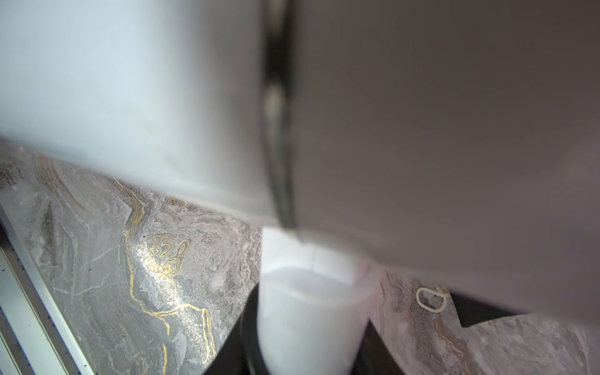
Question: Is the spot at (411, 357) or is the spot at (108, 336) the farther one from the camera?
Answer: the spot at (411, 357)

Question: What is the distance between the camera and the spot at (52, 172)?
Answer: 25.4 cm

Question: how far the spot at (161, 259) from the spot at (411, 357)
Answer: 32.5 cm

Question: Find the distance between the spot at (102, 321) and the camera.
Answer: 22.6 cm

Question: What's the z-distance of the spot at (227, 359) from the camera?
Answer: 6.0 cm

